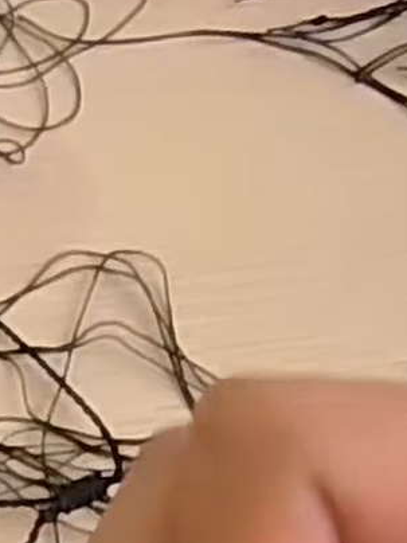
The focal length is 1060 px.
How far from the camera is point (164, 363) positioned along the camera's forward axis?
33.2cm

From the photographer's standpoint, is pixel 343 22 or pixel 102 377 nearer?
pixel 102 377

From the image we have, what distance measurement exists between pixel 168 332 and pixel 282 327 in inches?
1.43

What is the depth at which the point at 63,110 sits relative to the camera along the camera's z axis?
381 mm

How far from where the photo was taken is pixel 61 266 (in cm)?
34.7

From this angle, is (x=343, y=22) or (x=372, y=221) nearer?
(x=372, y=221)

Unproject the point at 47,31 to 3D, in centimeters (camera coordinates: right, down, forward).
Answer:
(-6.0, -9.3, 40.1)

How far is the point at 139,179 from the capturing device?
1.203 ft

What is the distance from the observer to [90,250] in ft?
1.152

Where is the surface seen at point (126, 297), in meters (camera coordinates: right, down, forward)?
(-0.025, 0.008, 0.342)

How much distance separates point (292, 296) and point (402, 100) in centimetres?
9.4

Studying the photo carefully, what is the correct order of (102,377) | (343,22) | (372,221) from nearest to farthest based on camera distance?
(102,377), (372,221), (343,22)

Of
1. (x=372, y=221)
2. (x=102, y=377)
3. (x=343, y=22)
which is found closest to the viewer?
(x=102, y=377)

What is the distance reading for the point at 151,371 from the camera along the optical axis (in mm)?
330

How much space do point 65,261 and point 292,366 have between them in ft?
0.265

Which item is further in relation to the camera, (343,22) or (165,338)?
(343,22)

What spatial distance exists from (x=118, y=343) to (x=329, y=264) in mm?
75

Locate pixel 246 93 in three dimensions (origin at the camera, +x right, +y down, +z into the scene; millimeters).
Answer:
(16, -65, 389)

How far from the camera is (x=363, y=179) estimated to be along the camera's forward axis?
14.67 inches

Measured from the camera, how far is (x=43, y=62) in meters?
0.392

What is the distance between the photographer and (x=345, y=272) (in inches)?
13.90

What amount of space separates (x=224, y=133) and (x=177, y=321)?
0.077m

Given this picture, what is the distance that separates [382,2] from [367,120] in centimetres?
5.9
